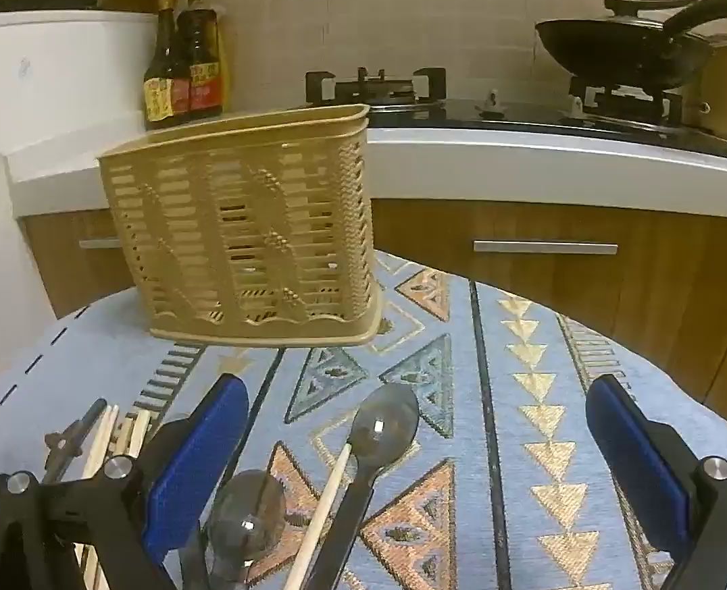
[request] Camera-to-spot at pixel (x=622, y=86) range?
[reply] The range from the camera to the spot at pixel (x=622, y=86) is 19.5 inches.
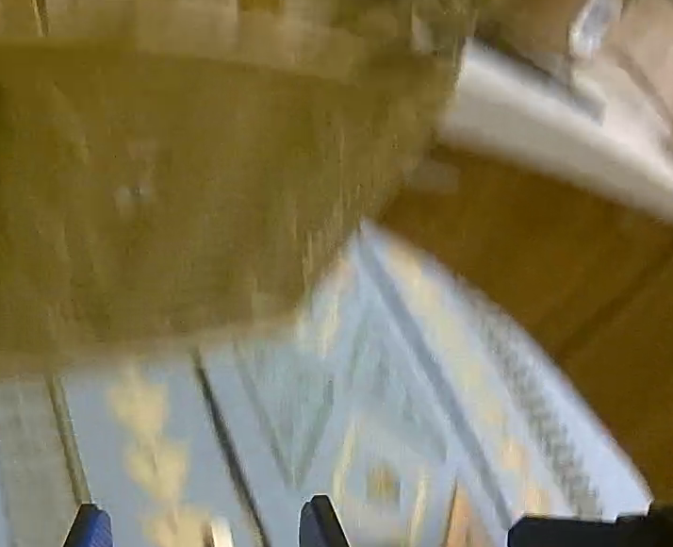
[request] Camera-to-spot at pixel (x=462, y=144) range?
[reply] The range from the camera to the spot at pixel (x=462, y=144) is 17.7 inches.
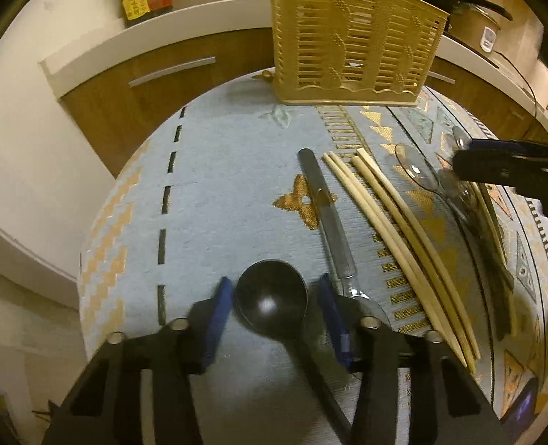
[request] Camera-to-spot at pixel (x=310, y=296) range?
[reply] The range from the camera to the spot at pixel (x=310, y=296) is 4.9 inches.
